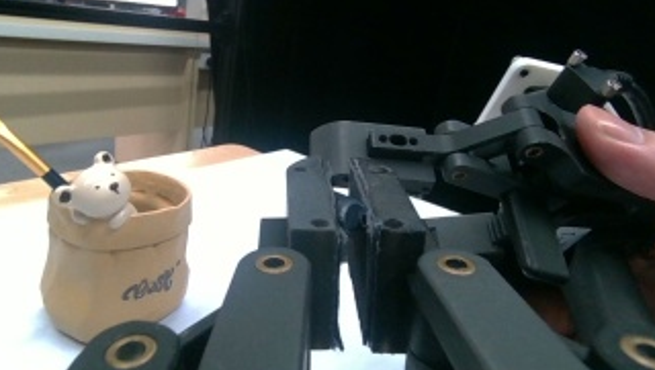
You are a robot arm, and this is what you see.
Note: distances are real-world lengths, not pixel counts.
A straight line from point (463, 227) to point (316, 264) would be 0.128 metres long.
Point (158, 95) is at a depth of 1.726 metres.
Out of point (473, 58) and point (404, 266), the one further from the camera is point (473, 58).
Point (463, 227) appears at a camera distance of 0.197 metres.
